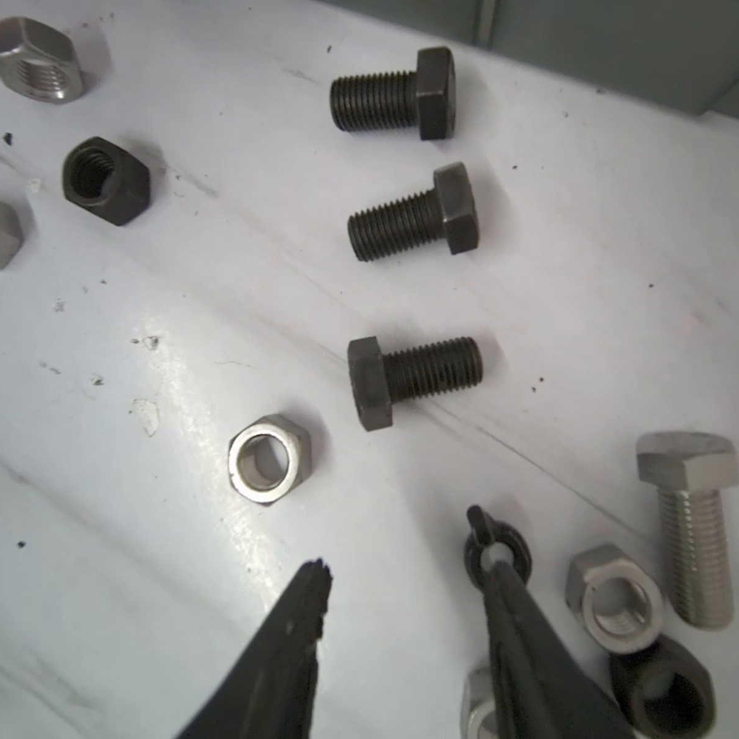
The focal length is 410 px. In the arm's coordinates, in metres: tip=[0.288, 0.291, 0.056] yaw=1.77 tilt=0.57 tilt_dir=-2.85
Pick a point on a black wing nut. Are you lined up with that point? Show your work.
Black wing nut: pixel (494, 544)
Spot straight below the gripper: (403, 524)
Gap right in the picture: about 0.029 m
Gap up in the picture: about -0.004 m
Picture right, in the arm's axes = (cos(yaw), sin(yaw)) = (cos(1.77), sin(1.77)) = (-0.198, 0.980)
Picture up, in the arm's axes = (-sin(yaw), cos(yaw)) = (-0.980, -0.198)
Move = gap right * picture right + gap up * picture up = 0.029 * (-0.198, 0.980) + (-0.004) * (-0.980, -0.198) = (-0.002, 0.029) m
Target = tip + move = (0.288, 0.291) + (-0.002, 0.029) = (0.286, 0.320) m
Length of the move = sqrt((-0.002)^2 + 0.029^2) = 0.029 m
Lined up (within 0.02 m)? 0.029 >= 0.02, so no
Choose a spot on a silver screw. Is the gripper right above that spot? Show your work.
Silver screw: pixel (687, 529)
Spot straight below the gripper: (403, 524)
Gap right in the picture: about 0.081 m
Gap up in the picture: about 0.004 m
Picture right, in the arm's axes = (cos(yaw), sin(yaw)) = (cos(1.77), sin(1.77)) = (-0.198, 0.980)
Picture up, in the arm's axes = (-sin(yaw), cos(yaw)) = (-0.980, -0.198)
Move = gap right * picture right + gap up * picture up = 0.081 * (-0.198, 0.980) + 0.004 * (-0.980, -0.198) = (-0.020, 0.079) m
Target = tip + move = (0.288, 0.291) + (-0.020, 0.079) = (0.268, 0.370) m
Length of the move = sqrt((-0.020)^2 + 0.079^2) = 0.081 m
Lined up (within 0.02 m)? 0.081 >= 0.02, so no
